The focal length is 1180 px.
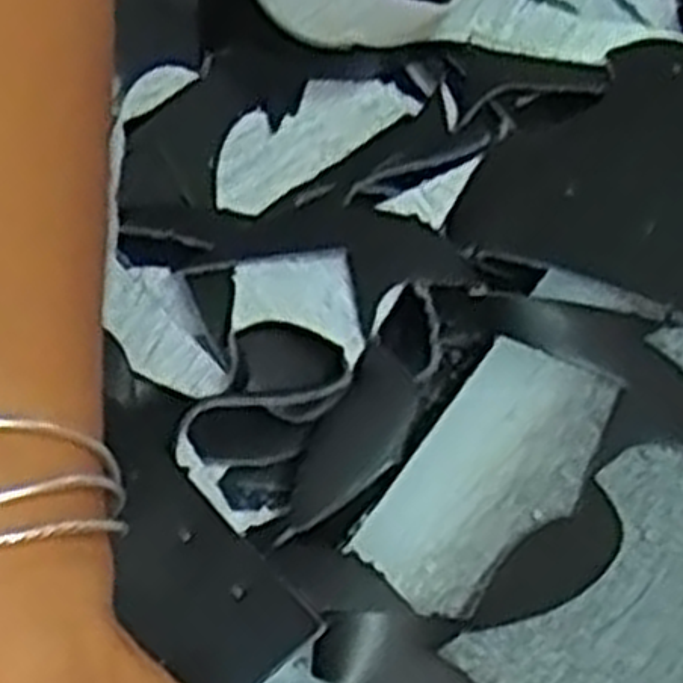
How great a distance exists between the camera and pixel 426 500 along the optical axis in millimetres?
319

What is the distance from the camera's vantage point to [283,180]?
1.289 feet

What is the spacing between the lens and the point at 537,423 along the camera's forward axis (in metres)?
0.338

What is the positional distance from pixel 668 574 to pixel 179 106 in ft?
0.692

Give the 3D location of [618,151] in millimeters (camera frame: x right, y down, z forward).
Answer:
(85, -58, 388)

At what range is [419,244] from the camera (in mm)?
371

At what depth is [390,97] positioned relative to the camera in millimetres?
416

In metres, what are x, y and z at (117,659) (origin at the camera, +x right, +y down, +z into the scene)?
(-0.048, 0.068, 0.242)

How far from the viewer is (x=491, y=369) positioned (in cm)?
34.2

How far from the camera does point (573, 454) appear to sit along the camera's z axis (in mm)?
334

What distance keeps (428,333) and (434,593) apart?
86 millimetres

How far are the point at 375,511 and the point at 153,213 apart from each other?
0.400 ft

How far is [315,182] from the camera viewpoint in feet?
1.242

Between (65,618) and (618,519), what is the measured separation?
0.163 m

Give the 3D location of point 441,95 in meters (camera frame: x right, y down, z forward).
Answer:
(0.034, -0.084, 0.427)

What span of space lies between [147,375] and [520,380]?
0.354 feet

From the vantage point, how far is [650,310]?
1.178 ft
